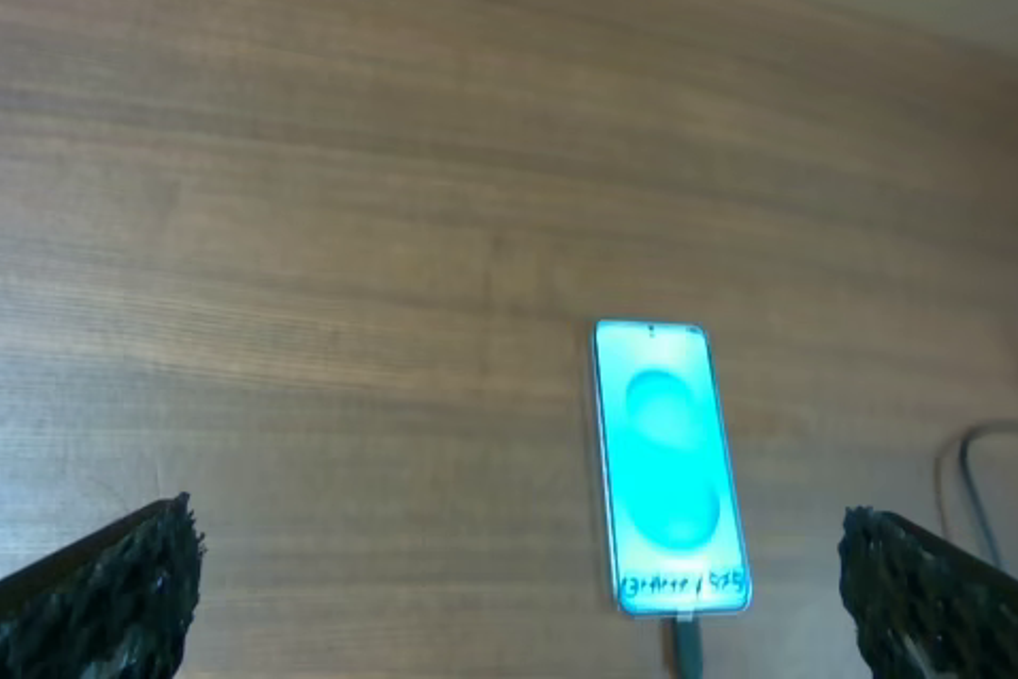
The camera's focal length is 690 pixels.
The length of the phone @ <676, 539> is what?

14.7 centimeters

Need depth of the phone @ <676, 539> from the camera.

33.5 centimeters

